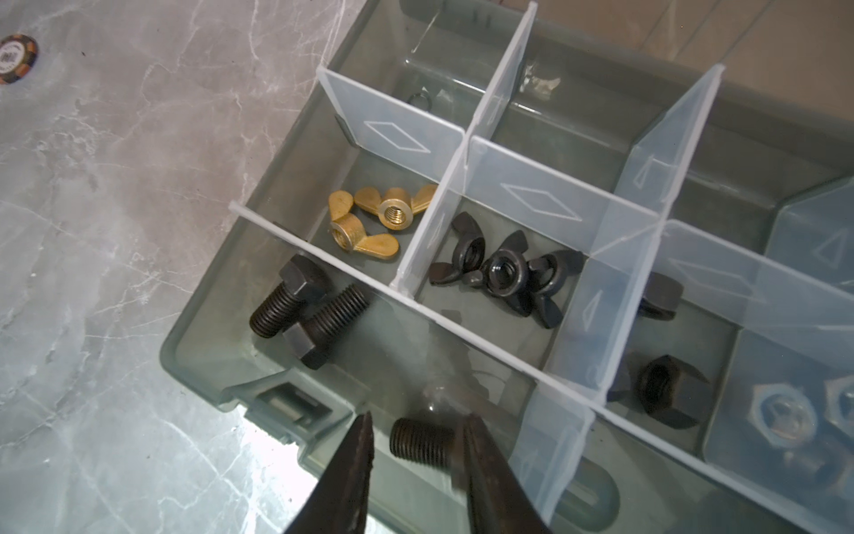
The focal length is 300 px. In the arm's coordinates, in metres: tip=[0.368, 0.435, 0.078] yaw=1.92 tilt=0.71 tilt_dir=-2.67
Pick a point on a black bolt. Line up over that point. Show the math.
Black bolt: at (419, 442)
Where the gripper would land: (426, 395)
Error right in the image ≈ -0.003 m
Error up in the image ≈ -0.016 m
Image right, in the arm's axes = (cos(yaw), sin(yaw)) = (cos(1.92), sin(1.92)) = (-0.342, 0.940)
Image up, in the arm's axes = (-sin(yaw), cos(yaw)) = (-0.940, -0.342)
Move = error right · image right + error up · image up = -0.003 · (-0.342, 0.940) + (-0.016) · (-0.940, -0.342) = (0.016, 0.003) m
Target = tip + move = (0.368, 0.435) + (0.016, 0.003) = (0.384, 0.438) m
Length of the move = √(0.016² + 0.003²) = 0.016 m
Already lined up (within 0.02 m)? 0.016 < 0.02, so yes
